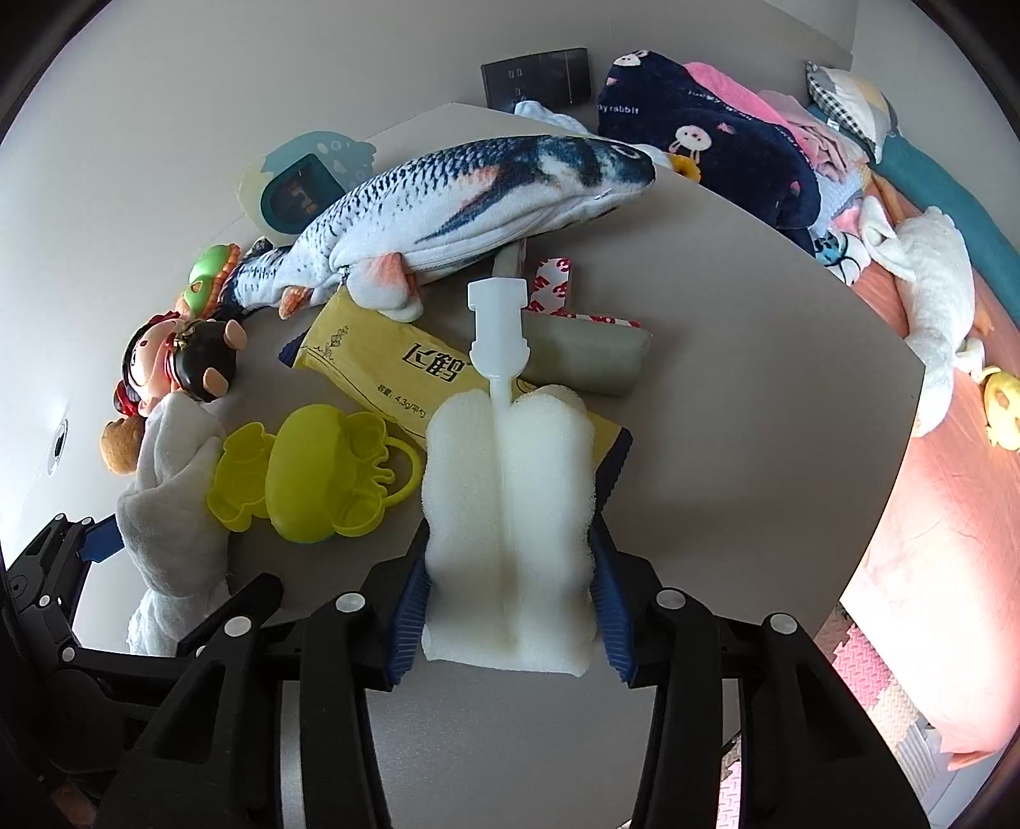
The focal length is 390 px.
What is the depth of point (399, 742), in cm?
10.0
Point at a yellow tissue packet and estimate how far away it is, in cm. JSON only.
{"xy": [377, 358], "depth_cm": 14.1}
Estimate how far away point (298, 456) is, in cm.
11.6
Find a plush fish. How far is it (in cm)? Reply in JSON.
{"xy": [472, 192], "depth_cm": 12.5}
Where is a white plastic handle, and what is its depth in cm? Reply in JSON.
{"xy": [499, 319], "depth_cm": 10.9}
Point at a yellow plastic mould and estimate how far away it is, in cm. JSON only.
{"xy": [319, 472], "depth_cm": 11.5}
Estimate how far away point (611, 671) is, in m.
0.106
